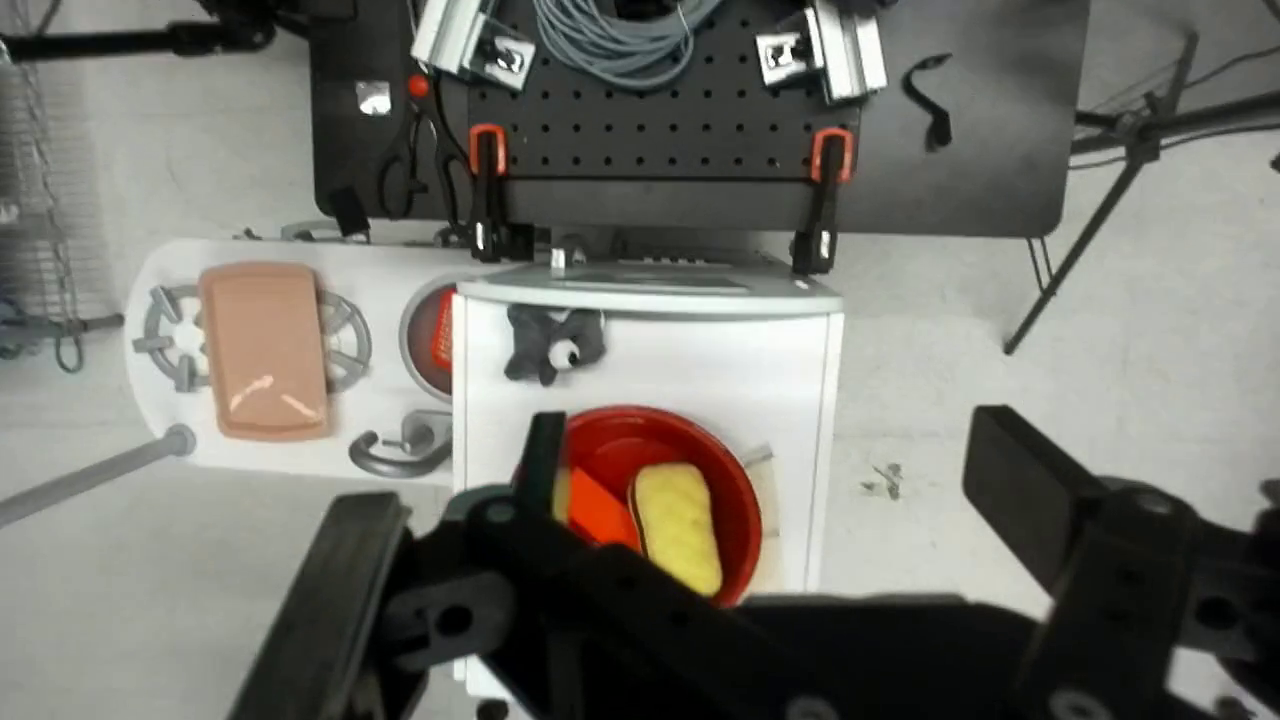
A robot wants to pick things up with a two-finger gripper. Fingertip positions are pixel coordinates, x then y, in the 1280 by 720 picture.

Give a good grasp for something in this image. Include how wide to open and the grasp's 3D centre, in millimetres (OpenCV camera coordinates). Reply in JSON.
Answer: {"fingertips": [[798, 198], [845, 200]], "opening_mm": 34, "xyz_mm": [138, -120, 550]}

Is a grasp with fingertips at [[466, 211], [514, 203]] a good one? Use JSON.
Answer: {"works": true}

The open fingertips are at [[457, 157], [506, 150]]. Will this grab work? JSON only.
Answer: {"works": false, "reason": "slips"}

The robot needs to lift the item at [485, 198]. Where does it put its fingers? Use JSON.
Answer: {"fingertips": [[469, 193], [510, 195]]}

